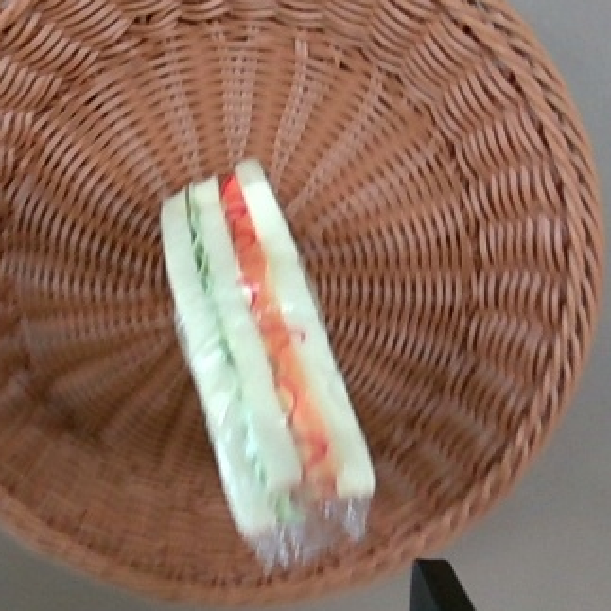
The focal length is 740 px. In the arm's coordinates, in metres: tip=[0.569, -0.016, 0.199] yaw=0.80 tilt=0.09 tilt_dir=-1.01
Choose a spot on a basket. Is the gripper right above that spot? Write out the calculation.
Basket: pixel (23, 157)
Going straight down, the gripper lands at: (223, 418)
Offset right in the image ≈ -0.092 m
Offset up in the image ≈ 0.088 m
Image right, in the arm's axes = (cos(yaw), sin(yaw)) = (cos(0.80), sin(0.80)) = (0.697, 0.717)
Image up, in the arm's axes = (-sin(yaw), cos(yaw)) = (-0.717, 0.697)
Move = offset right · image right + offset up · image up = -0.092 · (0.697, 0.717) + 0.088 · (-0.717, 0.697) = (-0.127, -0.005) m
Goal = tip + move = (0.569, -0.016) + (-0.127, -0.005) = (0.442, -0.021) m
Distance to move = √((-0.127)² + (-0.005)²) = 0.127 m
Lined up (within 0.02 m)? 0.127 ≥ 0.02, so no
